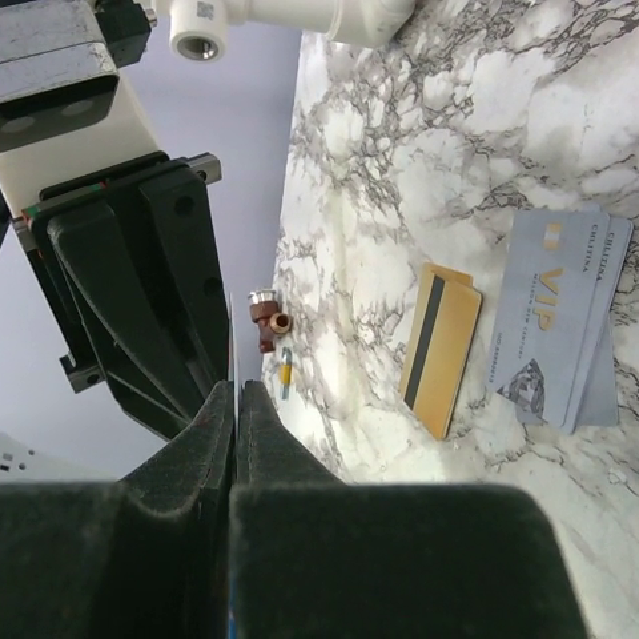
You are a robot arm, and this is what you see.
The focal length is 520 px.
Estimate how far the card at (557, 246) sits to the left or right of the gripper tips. Looks like 128mm to the right.
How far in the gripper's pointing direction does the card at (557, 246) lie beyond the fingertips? About 81mm, forward only.
